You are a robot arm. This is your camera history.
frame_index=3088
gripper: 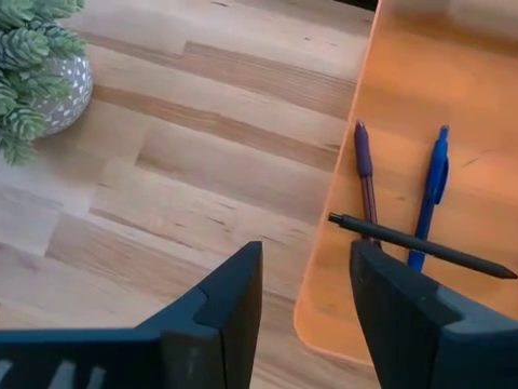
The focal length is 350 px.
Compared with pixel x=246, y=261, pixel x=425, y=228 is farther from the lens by 17.1 centimeters.
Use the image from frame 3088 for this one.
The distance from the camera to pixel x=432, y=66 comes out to 27.7 centimeters.
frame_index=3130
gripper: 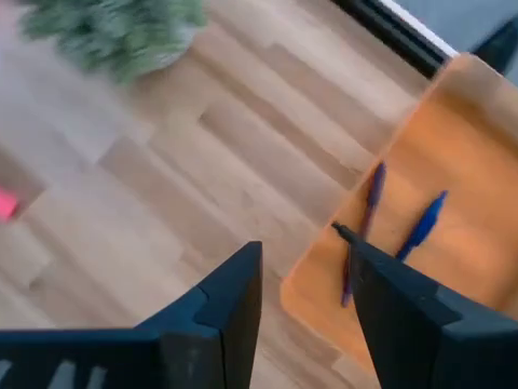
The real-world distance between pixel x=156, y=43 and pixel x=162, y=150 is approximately 10.2 centimeters.
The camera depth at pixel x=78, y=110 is 34.4 centimeters.
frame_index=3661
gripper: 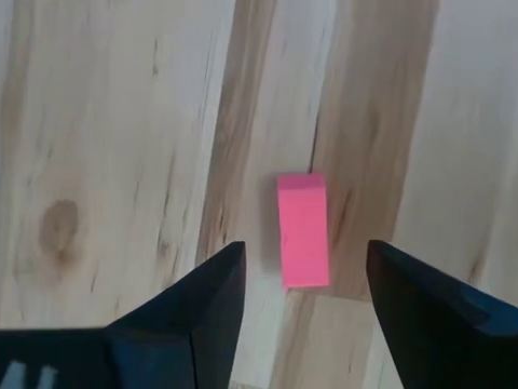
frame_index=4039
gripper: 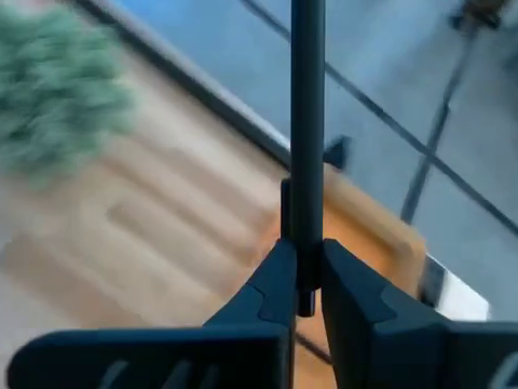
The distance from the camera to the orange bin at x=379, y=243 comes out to 47.8 centimeters.
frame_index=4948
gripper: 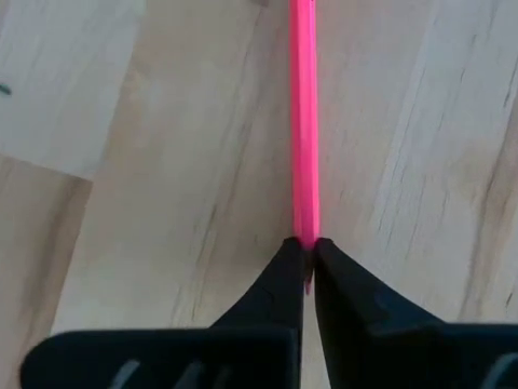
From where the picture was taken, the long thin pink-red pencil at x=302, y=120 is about 8.3 centimeters away.
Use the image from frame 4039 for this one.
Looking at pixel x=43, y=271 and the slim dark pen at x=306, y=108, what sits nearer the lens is the slim dark pen at x=306, y=108.
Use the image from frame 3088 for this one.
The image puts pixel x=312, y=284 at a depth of 26.6 centimeters.
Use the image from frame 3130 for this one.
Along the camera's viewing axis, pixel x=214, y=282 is 7.6 centimeters out.
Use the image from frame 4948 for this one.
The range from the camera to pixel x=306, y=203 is 8.5 centimeters.
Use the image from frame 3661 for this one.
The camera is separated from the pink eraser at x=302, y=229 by 15.3 centimeters.
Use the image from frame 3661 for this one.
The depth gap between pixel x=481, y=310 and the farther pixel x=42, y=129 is 10.0 centimeters.
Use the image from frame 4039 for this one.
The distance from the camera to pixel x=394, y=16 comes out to 239.5 centimeters.
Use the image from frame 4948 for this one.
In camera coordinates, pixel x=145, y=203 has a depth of 9.0 centimeters.
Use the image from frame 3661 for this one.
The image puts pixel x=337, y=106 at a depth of 15.4 centimeters.
